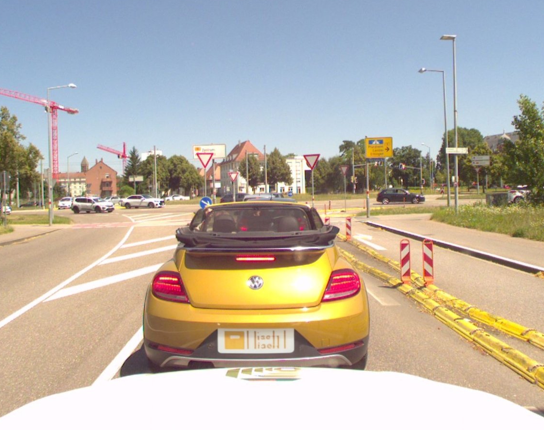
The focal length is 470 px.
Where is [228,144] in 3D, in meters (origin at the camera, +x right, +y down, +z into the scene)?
(-2.44, -3.89, 25.65)

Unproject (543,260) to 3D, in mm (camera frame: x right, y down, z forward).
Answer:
(5176, 849, 9182)

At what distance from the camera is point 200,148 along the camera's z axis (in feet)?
83.1

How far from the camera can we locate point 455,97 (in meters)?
20.8

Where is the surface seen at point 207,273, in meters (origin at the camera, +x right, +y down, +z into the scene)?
(-0.49, 0.43, 3.51)

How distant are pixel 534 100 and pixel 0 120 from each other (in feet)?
119

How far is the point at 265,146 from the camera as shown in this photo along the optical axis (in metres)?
76.2

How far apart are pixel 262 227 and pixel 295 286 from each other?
142cm

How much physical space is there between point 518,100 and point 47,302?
23.8 m

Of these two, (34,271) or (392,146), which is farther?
(392,146)

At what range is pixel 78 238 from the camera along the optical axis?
1850 cm

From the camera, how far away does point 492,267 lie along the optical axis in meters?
9.32

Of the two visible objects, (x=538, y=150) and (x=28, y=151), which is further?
(x=28, y=151)

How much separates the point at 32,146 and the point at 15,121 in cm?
333

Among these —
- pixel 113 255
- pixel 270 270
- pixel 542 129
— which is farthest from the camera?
pixel 542 129

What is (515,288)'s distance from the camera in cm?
735

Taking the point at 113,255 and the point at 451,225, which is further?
the point at 451,225

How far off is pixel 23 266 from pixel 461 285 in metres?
9.65

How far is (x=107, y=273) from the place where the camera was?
934cm

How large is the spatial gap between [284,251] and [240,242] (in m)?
0.42

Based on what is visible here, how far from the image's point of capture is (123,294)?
7283 millimetres

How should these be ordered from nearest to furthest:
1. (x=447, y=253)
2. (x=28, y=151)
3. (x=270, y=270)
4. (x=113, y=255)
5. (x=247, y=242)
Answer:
1. (x=270, y=270)
2. (x=247, y=242)
3. (x=447, y=253)
4. (x=113, y=255)
5. (x=28, y=151)

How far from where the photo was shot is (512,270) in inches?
354
